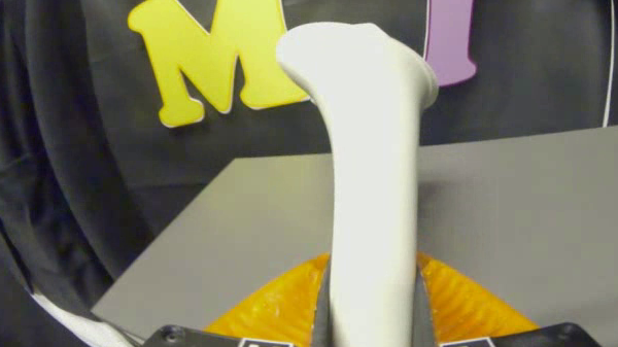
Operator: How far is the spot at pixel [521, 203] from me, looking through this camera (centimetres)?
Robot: 22.2
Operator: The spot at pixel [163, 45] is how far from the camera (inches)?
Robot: 23.2
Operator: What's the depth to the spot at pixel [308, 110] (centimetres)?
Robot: 63.4
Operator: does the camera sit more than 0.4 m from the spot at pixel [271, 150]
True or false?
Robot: True.
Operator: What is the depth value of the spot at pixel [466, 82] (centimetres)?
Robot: 56.3
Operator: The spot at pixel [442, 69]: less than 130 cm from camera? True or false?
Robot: True.
